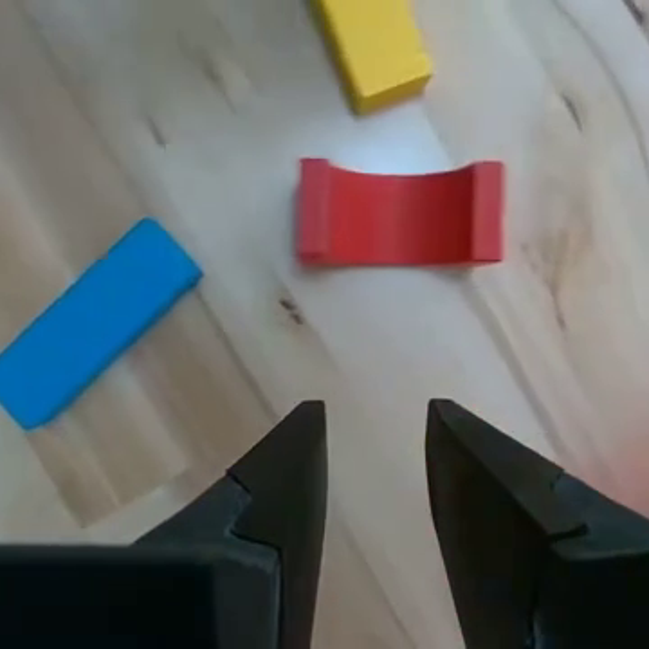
In which direction, leftward or rightward from the camera, would a sideways sweep of the red block at pixel x=397, y=210 bring it into contact with the blue block at pixel x=91, y=323?
a. leftward b. rightward
a
Tap the red block at pixel x=397, y=210 on its left side, camera view. Does the red block at pixel x=397, y=210 end up closer or farther, relative to the blue block at pixel x=91, y=323?
a. farther b. closer
a
